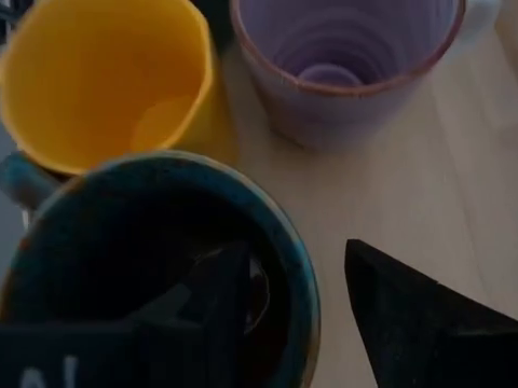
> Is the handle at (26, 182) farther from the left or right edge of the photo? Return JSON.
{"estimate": "right"}
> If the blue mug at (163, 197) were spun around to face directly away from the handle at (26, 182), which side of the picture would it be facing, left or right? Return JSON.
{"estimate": "right"}
